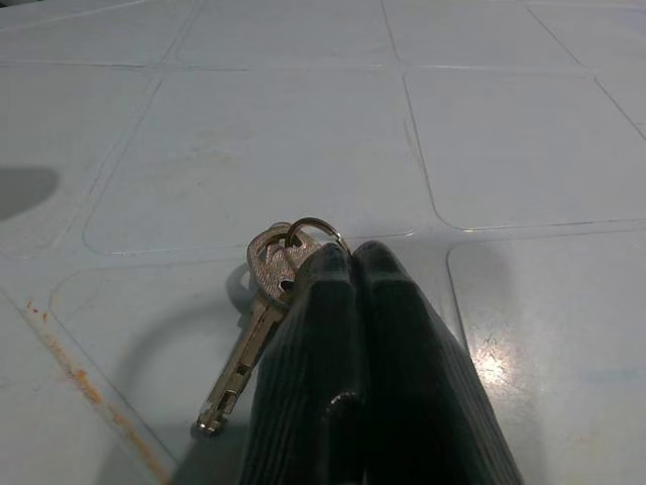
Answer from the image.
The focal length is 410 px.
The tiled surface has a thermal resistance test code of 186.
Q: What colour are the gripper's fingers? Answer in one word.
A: Black
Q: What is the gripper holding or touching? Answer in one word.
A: Key
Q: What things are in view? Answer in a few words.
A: Key, metal ring, gripper fingers, tiled surface
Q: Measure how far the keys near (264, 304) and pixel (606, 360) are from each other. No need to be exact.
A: Around 4 inches
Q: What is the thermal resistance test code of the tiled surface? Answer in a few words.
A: 186
